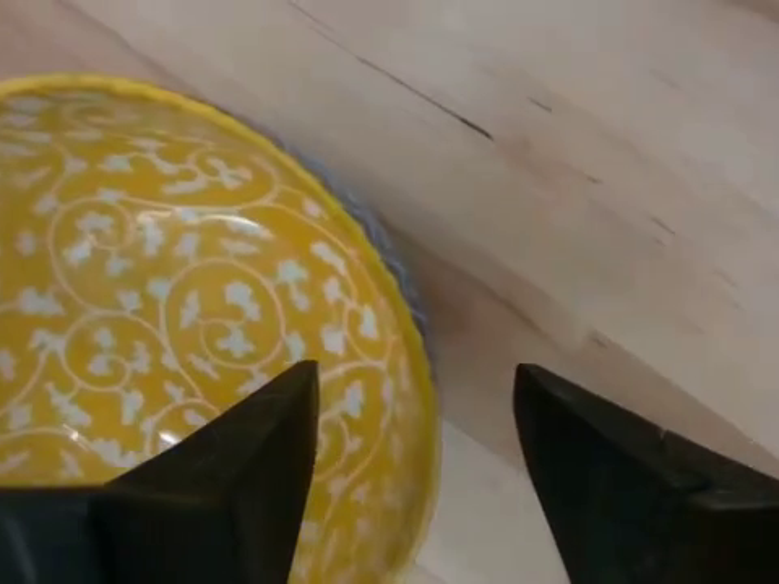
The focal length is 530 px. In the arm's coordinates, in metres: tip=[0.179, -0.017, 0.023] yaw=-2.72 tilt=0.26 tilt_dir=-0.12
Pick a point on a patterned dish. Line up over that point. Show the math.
Patterned dish: at (106, 260)
Spot straight below the gripper: (438, 334)
Error right in the image ≈ -0.082 m
Error up in the image ≈ 0.022 m
Image right, in the arm's axes = (cos(yaw), sin(yaw)) = (cos(-2.72), sin(-2.72)) = (-0.912, -0.409)
Image up, in the arm's axes = (-sin(yaw), cos(yaw)) = (0.409, -0.912)
Move = error right × image right + error up × image up = -0.082 × (-0.912, -0.409) + 0.022 × (0.409, -0.912) = (0.084, 0.013) m
New position = tip + move = (0.179, -0.017) + (0.084, 0.013) = (0.263, -0.004) m
Distance to move = √(0.084² + 0.013²) = 0.085 m
Already lined up (within 0.02 m)? 0.085 ≥ 0.02, so no
